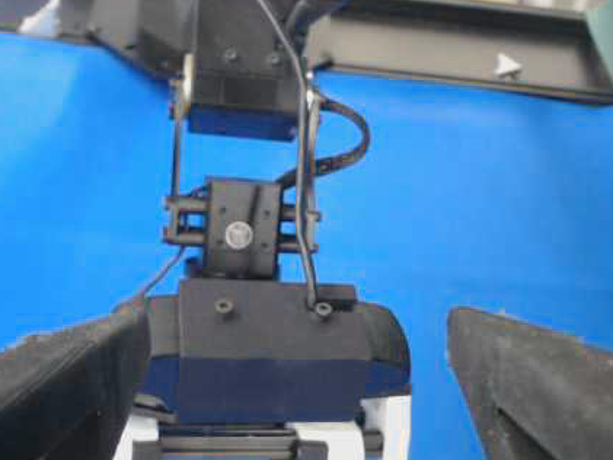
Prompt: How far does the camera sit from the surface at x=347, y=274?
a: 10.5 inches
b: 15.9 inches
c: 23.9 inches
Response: c

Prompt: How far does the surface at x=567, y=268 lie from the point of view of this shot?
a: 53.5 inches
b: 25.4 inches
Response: b

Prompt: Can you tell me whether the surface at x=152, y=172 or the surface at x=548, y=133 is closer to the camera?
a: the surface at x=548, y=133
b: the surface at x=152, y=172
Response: b

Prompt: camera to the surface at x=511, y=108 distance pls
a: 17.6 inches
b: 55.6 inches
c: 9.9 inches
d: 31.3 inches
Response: d

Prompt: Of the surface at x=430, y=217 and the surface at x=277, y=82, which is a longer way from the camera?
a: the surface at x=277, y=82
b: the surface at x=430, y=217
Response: b

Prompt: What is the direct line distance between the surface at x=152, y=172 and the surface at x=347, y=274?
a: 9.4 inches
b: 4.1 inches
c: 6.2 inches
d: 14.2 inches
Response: c

